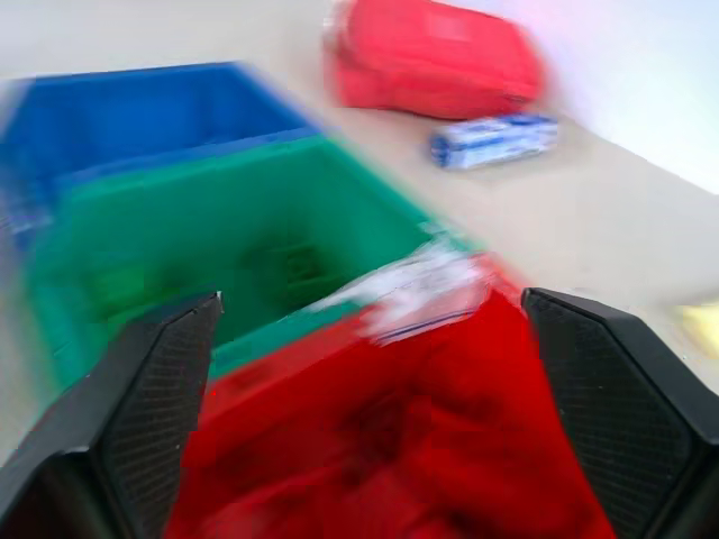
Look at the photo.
I need the actual distance from the point at (x=590, y=337) to the red bin near (x=394, y=450), not the on-screen one. Report lengths in centimeters.
=> approx. 12.4 cm
I need the actual distance from the point at (x=698, y=174) to the point at (x=252, y=385), not the on-screen one. Report lengths in centimeters.
=> approx. 53.0 cm
I need the actual distance from the point at (x=375, y=403) to the point at (x=320, y=303), not the on-screen one. Report lengths in centimeters.
=> approx. 6.0 cm
I need the actual distance from the point at (x=307, y=322) to the point at (x=340, y=99), not the on-screen one. Report lengths in centimeters.
=> approx. 37.5 cm
What distance separates the red bin near (x=394, y=450) from the camera, in centimeters?
=> approx. 18.0 cm
Where along the depth axis is the point at (x=375, y=403), counting from the camera, in centimeters?
=> approx. 19.9 cm
Compared with the point at (x=252, y=385), is the point at (x=698, y=174) farther from the camera?
=> yes
Find the depth of the point at (x=590, y=337). Report lengths in centimeters.
=> approx. 7.6 cm
